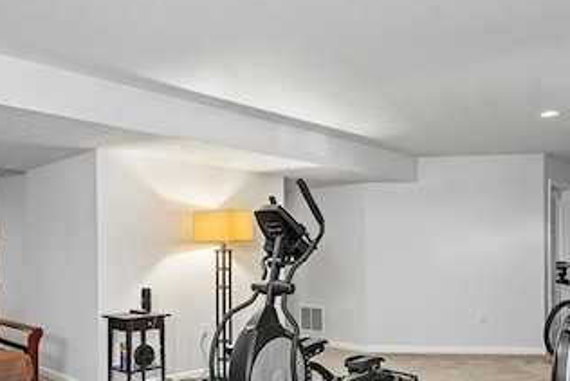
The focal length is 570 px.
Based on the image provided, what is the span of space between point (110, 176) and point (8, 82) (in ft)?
5.24

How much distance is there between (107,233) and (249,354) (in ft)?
5.67

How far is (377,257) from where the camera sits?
7004 mm

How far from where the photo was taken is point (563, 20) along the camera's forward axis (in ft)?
10.3

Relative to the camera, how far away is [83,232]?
182 inches

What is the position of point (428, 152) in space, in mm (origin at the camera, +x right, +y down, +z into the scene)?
(1515, -378, 6700)

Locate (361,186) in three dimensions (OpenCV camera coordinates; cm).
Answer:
(87, -1, 711)

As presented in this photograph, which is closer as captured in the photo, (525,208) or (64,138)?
(64,138)

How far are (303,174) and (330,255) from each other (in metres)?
1.61

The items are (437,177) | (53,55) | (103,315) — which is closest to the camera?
(53,55)

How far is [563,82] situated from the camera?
4190 millimetres

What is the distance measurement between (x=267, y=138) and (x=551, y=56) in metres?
2.11

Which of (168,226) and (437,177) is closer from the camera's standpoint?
(168,226)

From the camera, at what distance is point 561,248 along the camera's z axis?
7764 mm

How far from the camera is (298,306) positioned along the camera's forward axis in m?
7.45

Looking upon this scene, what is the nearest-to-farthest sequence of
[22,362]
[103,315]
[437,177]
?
[22,362]
[103,315]
[437,177]

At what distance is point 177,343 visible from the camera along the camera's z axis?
200 inches

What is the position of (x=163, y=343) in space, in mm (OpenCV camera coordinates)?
(-985, 1238, 4442)

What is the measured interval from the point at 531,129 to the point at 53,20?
4394 millimetres

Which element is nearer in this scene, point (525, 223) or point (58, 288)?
point (58, 288)

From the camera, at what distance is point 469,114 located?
196 inches

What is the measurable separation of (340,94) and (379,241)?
3.17m

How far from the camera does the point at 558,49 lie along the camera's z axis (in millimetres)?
3545
